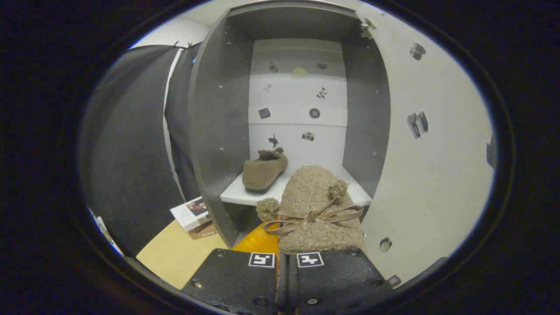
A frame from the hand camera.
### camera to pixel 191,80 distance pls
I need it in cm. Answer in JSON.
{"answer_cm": 16.8}

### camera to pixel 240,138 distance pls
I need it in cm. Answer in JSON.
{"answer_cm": 41.3}

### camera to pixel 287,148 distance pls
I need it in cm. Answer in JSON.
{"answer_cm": 48.7}

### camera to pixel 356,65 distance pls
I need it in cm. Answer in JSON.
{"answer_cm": 27.9}

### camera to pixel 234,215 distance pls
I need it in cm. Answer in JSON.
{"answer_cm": 36.3}

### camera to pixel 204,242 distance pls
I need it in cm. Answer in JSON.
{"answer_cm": 42.5}

